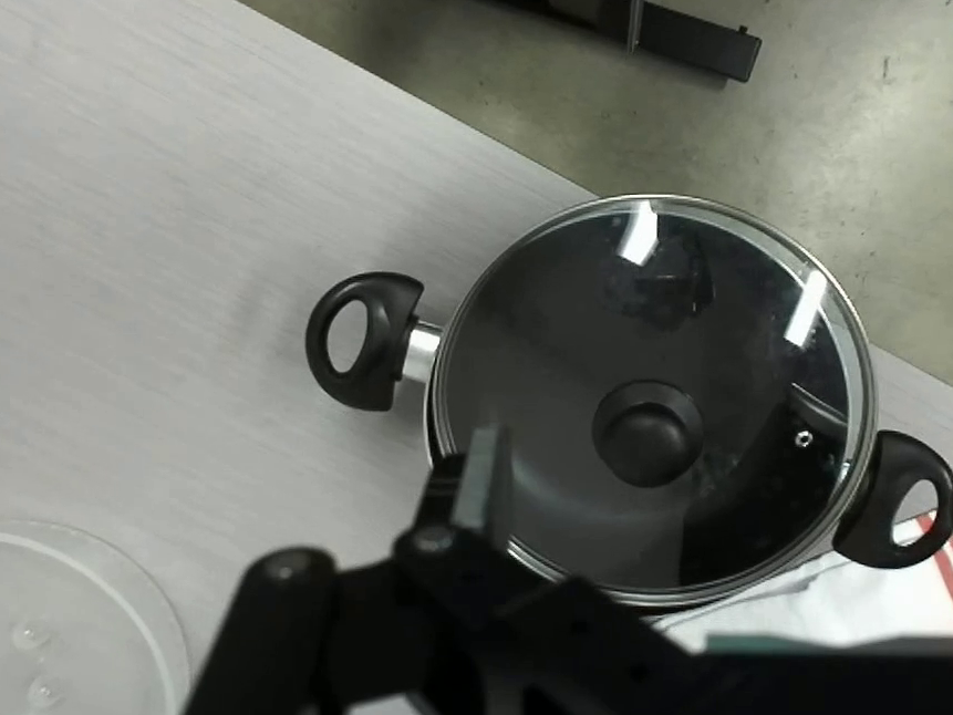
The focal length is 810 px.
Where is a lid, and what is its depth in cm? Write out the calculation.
Position in the image: (658, 341)
Edges: (537, 229), (783, 563)
Size in the image = √((783 - 537)² + (563 - 229)²) = 415 px
Actual size ≈ 24.2 cm
Depth = focal length × actual size / size in the image = 810 × 24.2 / 415 = 47.2 cm
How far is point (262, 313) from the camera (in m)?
0.56
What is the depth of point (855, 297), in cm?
144.1
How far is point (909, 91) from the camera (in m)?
1.38
